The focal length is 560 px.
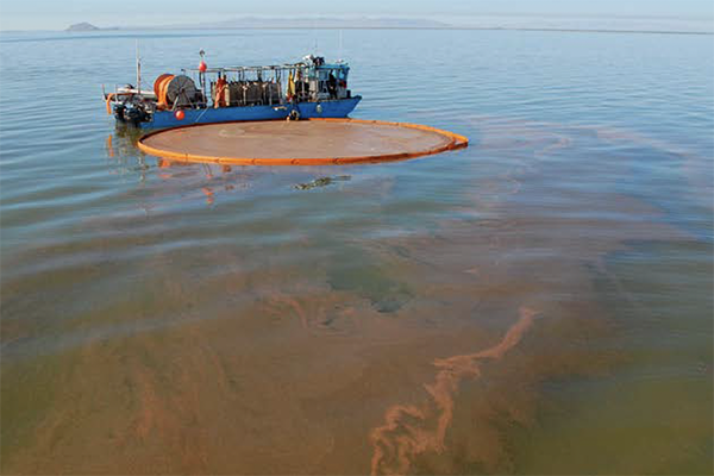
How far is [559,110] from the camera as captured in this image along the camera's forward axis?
31.4 m

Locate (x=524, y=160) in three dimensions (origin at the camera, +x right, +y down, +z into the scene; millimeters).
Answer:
(5637, -2628, 18828)

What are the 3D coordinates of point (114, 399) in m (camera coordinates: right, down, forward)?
(-2.72, 1.81, 6.27)

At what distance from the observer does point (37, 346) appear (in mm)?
7297

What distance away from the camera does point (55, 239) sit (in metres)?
11.1

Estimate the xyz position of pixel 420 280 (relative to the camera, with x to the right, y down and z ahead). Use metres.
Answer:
(1.06, 0.70, 9.32)

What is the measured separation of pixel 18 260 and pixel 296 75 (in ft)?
60.5

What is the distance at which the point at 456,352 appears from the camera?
23.8 ft

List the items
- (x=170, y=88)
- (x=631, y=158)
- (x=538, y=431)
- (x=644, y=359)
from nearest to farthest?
(x=538, y=431), (x=644, y=359), (x=631, y=158), (x=170, y=88)

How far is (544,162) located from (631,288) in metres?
10.2

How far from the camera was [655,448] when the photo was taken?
18.4 ft

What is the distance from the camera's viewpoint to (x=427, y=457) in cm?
542

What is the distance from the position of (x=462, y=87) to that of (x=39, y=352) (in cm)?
3920

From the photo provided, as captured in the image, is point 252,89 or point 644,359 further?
point 252,89

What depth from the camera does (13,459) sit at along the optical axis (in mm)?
5367

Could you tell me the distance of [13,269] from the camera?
9.72 metres

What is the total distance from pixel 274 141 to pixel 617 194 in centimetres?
1175

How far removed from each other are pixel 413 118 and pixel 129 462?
25.0m

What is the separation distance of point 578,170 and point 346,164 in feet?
23.8

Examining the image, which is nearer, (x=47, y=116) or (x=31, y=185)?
(x=31, y=185)

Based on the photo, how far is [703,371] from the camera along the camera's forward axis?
684cm

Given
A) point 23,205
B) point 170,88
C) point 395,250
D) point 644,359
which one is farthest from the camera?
point 170,88

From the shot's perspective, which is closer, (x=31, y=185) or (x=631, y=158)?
(x=31, y=185)
